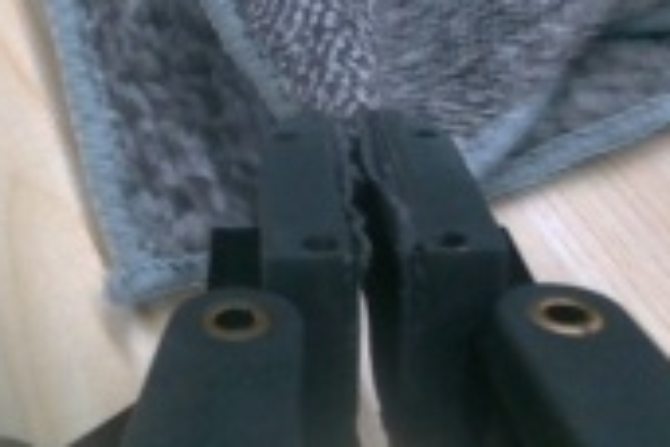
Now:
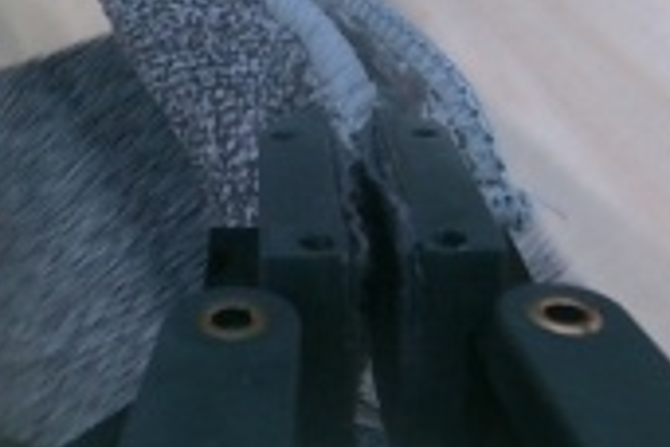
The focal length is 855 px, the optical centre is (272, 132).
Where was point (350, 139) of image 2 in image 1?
moved
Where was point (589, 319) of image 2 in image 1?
on the gripper
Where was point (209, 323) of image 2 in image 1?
on the gripper
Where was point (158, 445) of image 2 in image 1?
on the gripper
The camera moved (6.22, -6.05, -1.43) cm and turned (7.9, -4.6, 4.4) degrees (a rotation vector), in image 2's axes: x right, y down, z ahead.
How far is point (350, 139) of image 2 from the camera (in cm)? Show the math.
Same point in image 1: it moved, so can't triangulate
Estimated depth ≈ 10.0 cm
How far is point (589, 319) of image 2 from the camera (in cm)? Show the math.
Same point in image 1: it moves with the camera, so can't triangulate
Estimated depth ≈ 7.0 cm
